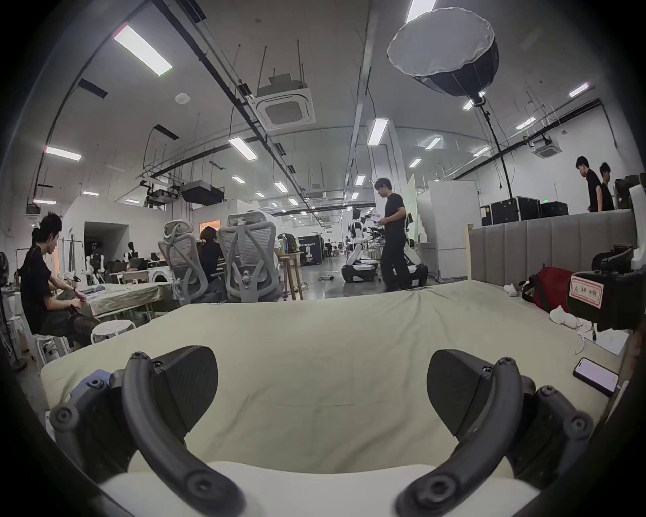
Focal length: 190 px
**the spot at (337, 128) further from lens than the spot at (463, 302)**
yes

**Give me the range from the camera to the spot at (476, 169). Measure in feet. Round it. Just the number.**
18

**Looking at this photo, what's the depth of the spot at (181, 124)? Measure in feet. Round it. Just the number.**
12

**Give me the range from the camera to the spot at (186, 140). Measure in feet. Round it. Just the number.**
14

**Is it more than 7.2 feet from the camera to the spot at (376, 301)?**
no

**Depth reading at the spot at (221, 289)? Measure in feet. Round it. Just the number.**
5

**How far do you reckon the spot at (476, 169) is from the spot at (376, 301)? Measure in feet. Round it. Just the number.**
27

